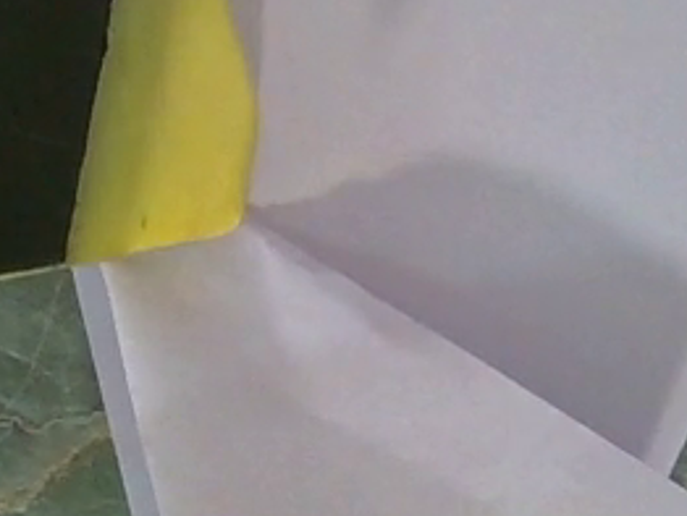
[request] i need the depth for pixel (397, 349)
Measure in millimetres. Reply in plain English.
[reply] Pixel (397, 349) is at a depth of 155 millimeters.
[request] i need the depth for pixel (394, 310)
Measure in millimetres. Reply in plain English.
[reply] Pixel (394, 310) is at a depth of 157 millimeters.
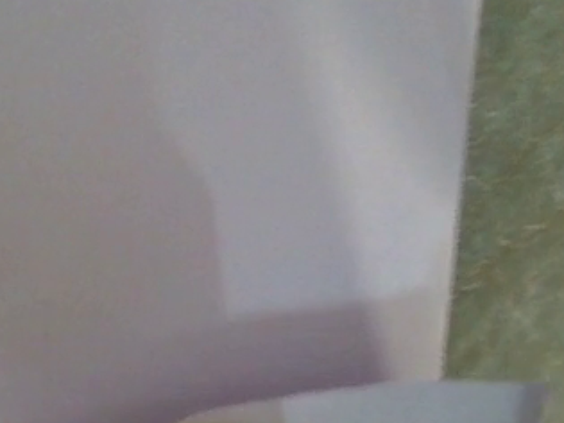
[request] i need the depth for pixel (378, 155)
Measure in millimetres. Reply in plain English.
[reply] Pixel (378, 155) is at a depth of 121 millimeters.
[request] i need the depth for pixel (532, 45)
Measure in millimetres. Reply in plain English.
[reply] Pixel (532, 45) is at a depth of 152 millimeters.
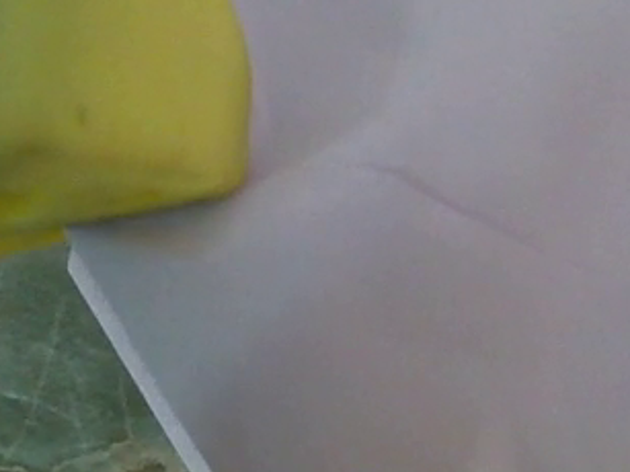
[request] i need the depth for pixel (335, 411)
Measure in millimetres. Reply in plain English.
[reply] Pixel (335, 411) is at a depth of 101 millimeters.
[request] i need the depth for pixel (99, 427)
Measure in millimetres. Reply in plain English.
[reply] Pixel (99, 427) is at a depth of 121 millimeters.
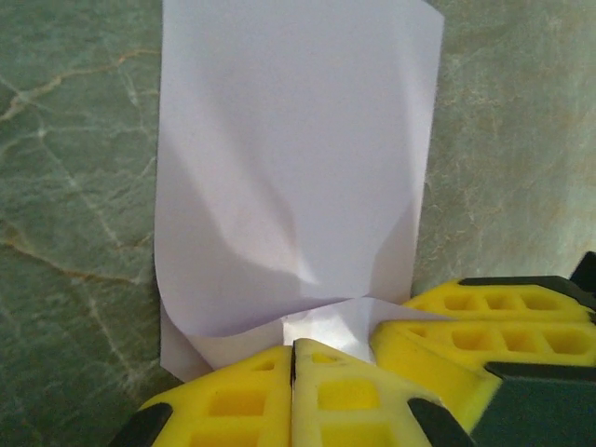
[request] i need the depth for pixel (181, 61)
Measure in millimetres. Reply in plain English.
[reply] Pixel (181, 61) is at a depth of 72 millimeters.
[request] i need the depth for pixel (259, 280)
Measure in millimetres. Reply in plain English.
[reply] Pixel (259, 280) is at a depth of 92 millimeters.
